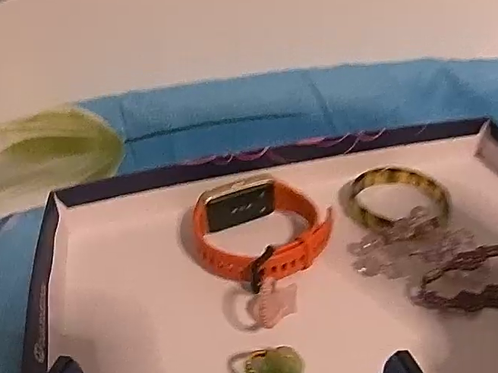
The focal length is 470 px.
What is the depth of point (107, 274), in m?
0.237
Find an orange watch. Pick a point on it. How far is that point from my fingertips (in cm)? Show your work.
Where the fingertips would meet: at (230, 358), depth ≈ 13.1 cm
Orange watch: at (242, 202), depth ≈ 25.1 cm
Ahead = object depth − fingertip depth = 25.1 − 13.1 = 12.0 cm
Right of the fingertips ≈ 0.6 cm
Down from the fingertips ≈ -5.4 cm
Distance = √(ahead² + right² + down²) = √(12.0² + 0.6² + (-5.4)²) = 13.2 cm
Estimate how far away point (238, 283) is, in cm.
22.4
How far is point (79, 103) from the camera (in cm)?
31.9
